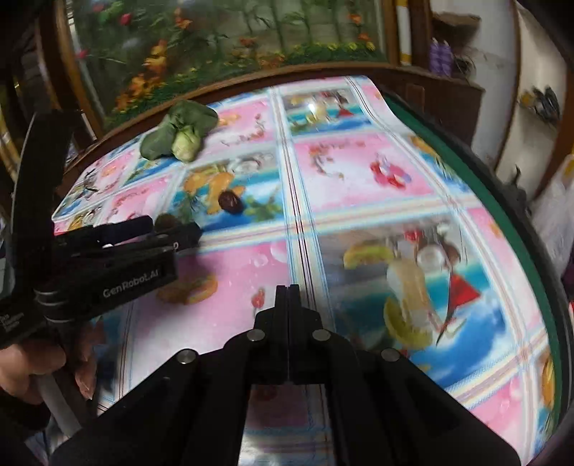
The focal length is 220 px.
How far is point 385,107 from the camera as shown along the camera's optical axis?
0.279 meters

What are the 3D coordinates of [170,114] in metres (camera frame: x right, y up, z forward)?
(-0.164, 0.175, 0.252)

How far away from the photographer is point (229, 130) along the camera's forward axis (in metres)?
0.302

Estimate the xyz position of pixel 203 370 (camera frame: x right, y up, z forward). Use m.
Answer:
(-0.028, -0.047, 0.063)

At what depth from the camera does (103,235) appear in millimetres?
138

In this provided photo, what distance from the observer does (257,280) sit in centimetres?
13.8

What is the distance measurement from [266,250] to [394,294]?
0.088m

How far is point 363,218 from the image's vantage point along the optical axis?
155mm

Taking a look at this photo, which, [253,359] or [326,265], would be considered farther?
[326,265]

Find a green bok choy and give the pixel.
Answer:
(179,134)

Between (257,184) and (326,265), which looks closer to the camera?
(326,265)

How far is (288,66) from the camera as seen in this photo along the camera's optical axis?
812mm

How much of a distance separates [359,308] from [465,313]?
0.072 meters

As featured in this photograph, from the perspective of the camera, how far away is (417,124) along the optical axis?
9.72 inches

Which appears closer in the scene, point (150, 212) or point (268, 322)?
point (268, 322)

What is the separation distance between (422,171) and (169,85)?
120.5cm

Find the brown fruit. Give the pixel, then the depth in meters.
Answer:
(166, 220), 0.168 meters

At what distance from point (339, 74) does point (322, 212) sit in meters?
1.014

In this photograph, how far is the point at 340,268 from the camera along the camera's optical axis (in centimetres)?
13.4

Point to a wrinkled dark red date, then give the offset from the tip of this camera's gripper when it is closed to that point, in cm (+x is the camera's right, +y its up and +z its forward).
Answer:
(230, 203), offset (-4.5, 6.4, 4.5)
